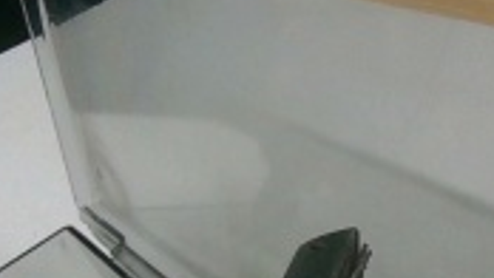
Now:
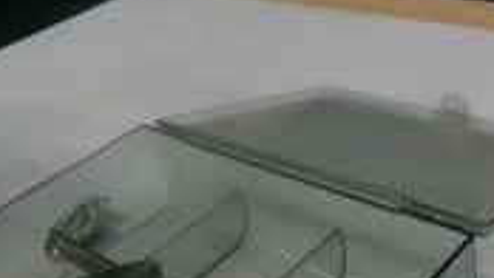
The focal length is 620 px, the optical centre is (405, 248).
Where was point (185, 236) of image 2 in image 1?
out of view
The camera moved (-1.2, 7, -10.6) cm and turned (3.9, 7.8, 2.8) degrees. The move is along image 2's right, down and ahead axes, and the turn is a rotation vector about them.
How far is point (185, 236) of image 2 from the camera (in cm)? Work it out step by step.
Same point in image 1: out of view, so can't triangulate
Estimated depth ≈ 25.5 cm
